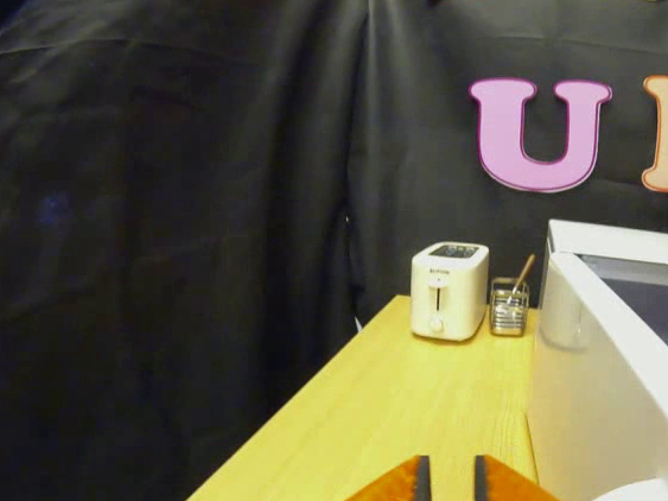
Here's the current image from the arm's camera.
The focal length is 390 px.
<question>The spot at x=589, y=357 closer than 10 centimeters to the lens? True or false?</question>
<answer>false</answer>
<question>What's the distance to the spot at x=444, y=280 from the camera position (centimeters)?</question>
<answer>The camera is 58.6 centimeters from the spot at x=444, y=280.</answer>
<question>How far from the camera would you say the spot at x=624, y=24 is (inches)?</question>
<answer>The camera is 20.3 inches from the spot at x=624, y=24.</answer>
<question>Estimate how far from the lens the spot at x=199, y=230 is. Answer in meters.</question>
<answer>0.604 meters or so.</answer>
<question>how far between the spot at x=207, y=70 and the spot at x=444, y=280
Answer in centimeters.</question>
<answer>It comes to 58.1 centimeters.</answer>
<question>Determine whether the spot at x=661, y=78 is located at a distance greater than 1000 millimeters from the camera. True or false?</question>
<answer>false</answer>
